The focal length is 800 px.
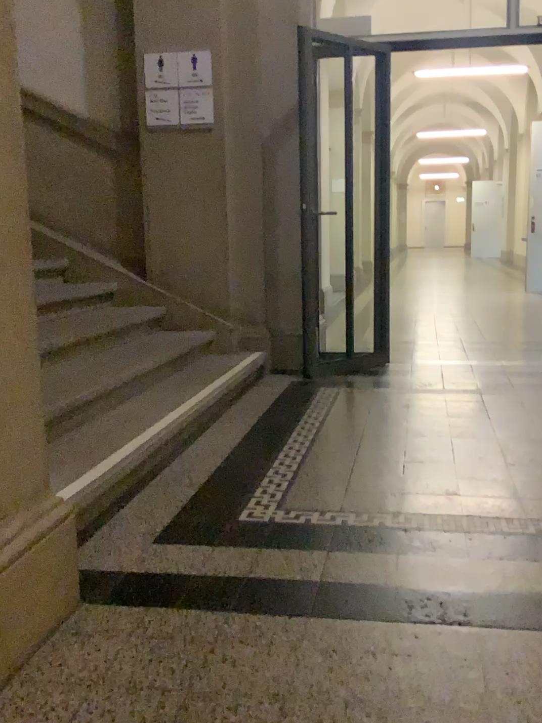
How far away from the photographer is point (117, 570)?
2.19 m

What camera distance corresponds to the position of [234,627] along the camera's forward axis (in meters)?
1.90

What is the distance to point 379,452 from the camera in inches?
131

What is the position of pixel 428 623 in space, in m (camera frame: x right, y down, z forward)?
(0.37, 0.62, 1.89)

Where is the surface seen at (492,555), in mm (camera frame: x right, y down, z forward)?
(630, 549, 2265)

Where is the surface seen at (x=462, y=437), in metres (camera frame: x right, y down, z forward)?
(0.84, 0.33, 3.51)

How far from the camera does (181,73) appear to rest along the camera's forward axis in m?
4.99

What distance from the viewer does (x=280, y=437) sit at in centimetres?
360

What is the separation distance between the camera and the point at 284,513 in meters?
2.65

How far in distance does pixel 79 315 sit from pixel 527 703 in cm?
334

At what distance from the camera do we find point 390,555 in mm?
2291

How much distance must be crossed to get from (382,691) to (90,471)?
1.35 meters

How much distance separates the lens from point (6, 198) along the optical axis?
1752 millimetres

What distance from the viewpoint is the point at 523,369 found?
15.8ft

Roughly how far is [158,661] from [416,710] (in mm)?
568

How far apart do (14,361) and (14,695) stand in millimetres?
694
